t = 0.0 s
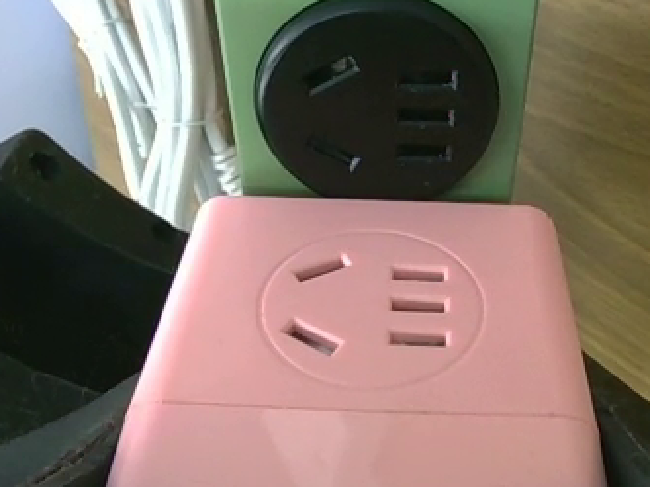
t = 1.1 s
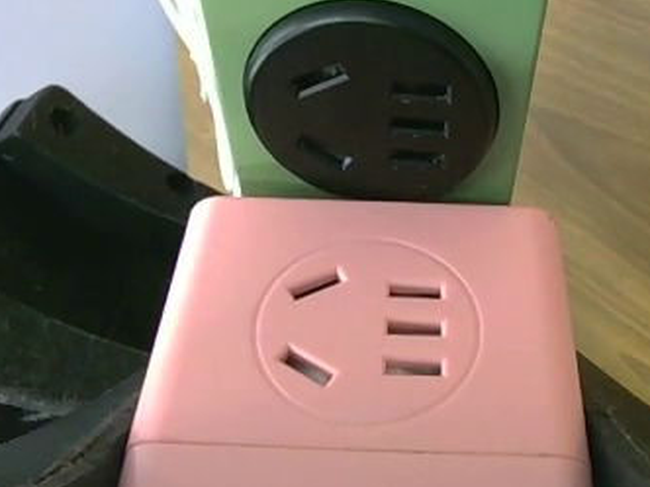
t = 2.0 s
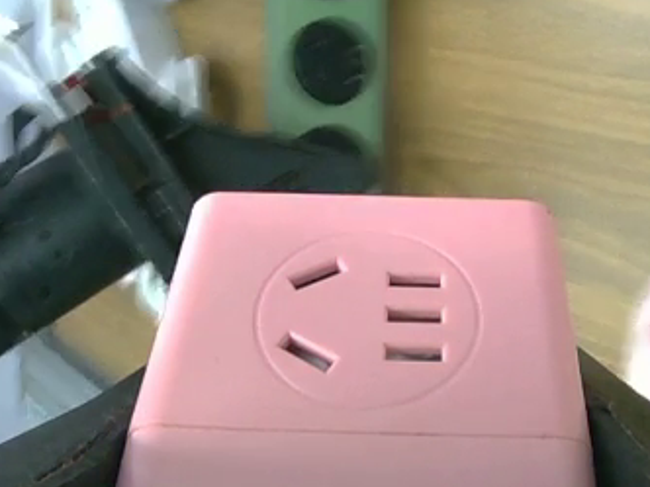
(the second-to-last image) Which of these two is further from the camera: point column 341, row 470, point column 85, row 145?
point column 85, row 145
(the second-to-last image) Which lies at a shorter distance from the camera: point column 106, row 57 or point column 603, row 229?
point column 603, row 229
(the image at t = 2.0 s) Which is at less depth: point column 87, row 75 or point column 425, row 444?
point column 425, row 444
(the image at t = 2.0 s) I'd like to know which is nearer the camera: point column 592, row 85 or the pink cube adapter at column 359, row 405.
the pink cube adapter at column 359, row 405
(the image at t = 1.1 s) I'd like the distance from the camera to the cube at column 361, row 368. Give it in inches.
about 4.1 inches
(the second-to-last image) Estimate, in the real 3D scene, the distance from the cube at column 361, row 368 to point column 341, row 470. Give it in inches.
about 0.6 inches
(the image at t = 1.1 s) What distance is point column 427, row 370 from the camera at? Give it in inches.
about 4.1 inches
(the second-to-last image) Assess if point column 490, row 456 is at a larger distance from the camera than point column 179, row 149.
no
